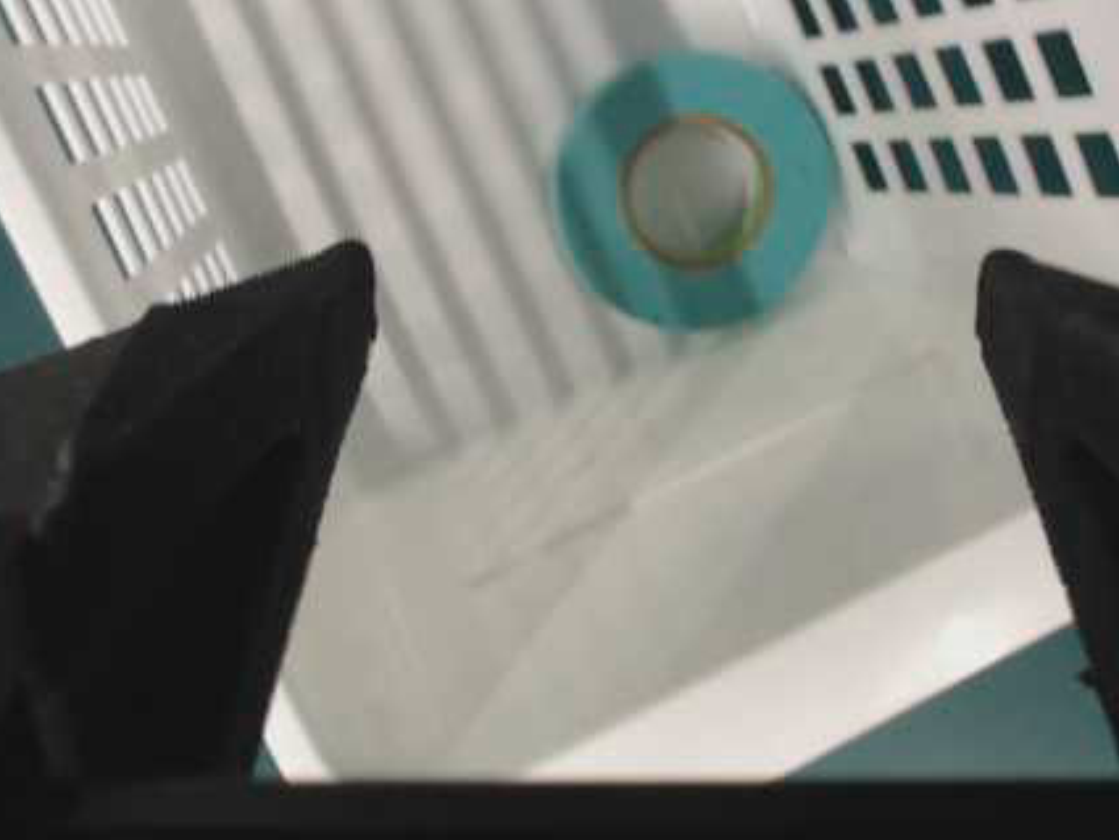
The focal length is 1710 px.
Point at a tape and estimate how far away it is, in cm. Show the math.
Location: (691, 190)
Endpoints: (645, 318), (739, 61)
Size in pixels = √((739 − 645)² + (318 − 61)²) = 274 px
Physical size ≈ 5.3 cm
Depth = focal length × physical size / size in pixels = 1710 × 5.3 / 274 = 33.1 cm
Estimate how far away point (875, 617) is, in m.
0.22
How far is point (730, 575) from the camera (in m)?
0.24
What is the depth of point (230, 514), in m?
0.13
